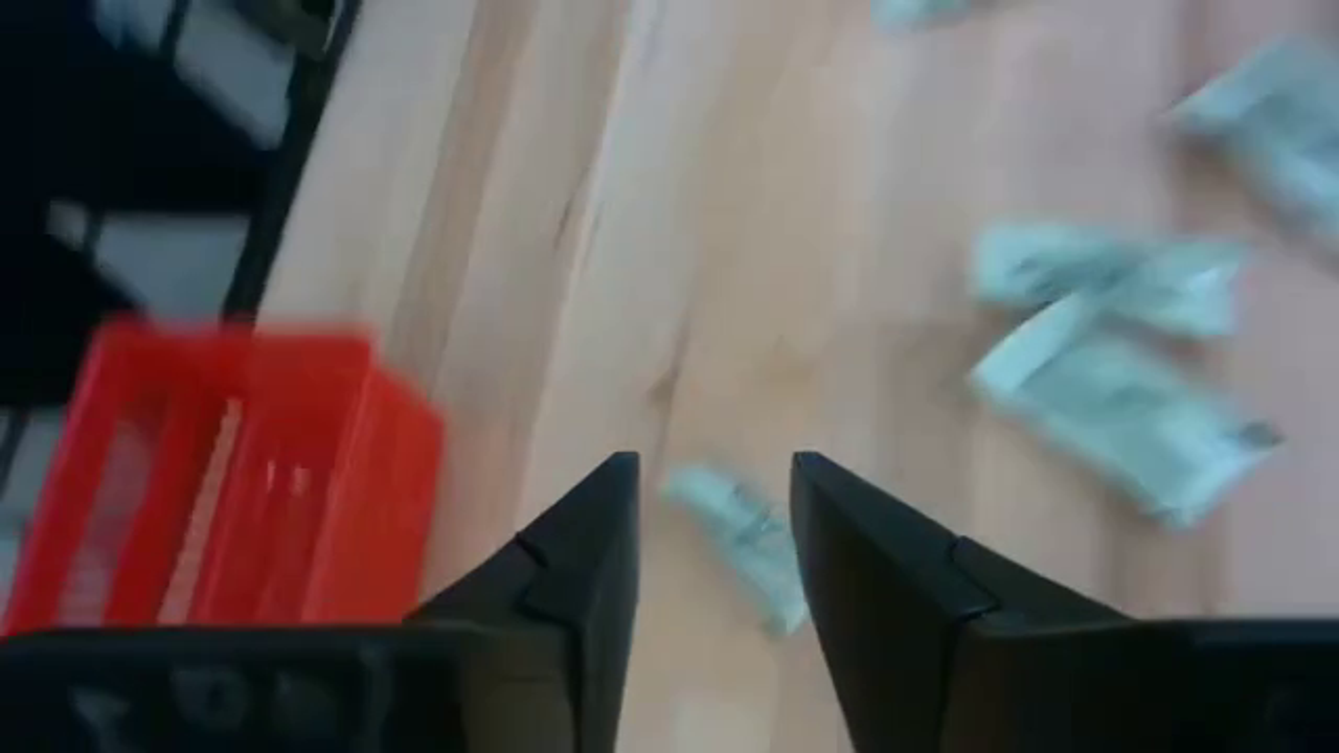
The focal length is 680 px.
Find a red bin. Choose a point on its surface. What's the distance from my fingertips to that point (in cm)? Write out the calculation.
Where the fingertips would meet: pixel (730, 488), depth ≈ 10.9 cm
Red bin: pixel (235, 509), depth ≈ 25.2 cm
Forward = object depth − fingertip depth = 25.2 − 10.9 = 14.3 cm
Right of the fingertips ≈ -17.1 cm
Down from the fingertips ≈ 3.3 cm
Distance = √(forward² + right² + down²) = √(14.3² + (-17.1)² + 3.3²) = 22.5 cm
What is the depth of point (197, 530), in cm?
24.7
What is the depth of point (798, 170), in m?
0.221
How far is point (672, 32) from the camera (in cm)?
25.2
